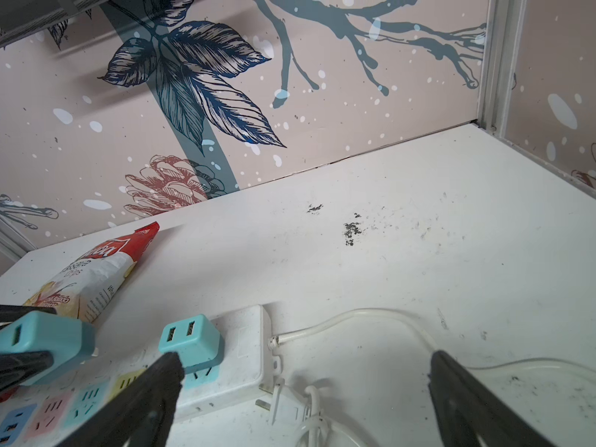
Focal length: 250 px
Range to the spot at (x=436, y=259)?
29.0 centimeters
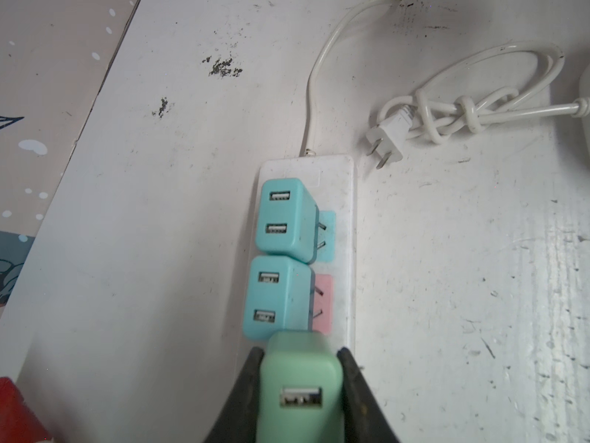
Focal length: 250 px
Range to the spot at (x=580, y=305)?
14.5 centimeters
